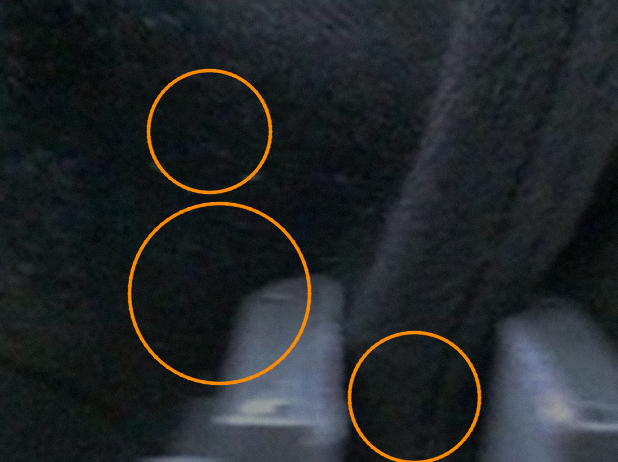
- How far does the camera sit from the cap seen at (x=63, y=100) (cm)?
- From where the picture was taken, the cap seen at (x=63, y=100) is about 10.7 cm away.
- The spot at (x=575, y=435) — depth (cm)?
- The spot at (x=575, y=435) has a depth from the camera of 7.0 cm.
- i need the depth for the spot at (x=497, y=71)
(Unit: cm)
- The estimated depth of the spot at (x=497, y=71) from the camera is 9.9 cm.
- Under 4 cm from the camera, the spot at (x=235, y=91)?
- no
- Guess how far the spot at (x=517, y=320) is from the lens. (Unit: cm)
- In camera coordinates, the spot at (x=517, y=320) has a depth of 8.9 cm.
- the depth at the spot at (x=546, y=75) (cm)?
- The spot at (x=546, y=75) appears at a camera distance of 9.8 cm.
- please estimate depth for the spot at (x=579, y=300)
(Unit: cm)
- The depth of the spot at (x=579, y=300) is 9.5 cm.
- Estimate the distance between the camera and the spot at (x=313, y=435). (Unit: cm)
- In this image, the depth of the spot at (x=313, y=435) is roughly 7.2 cm.
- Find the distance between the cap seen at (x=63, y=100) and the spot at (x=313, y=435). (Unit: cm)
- The straight-line distance between the cap seen at (x=63, y=100) and the spot at (x=313, y=435) is 5.6 cm.
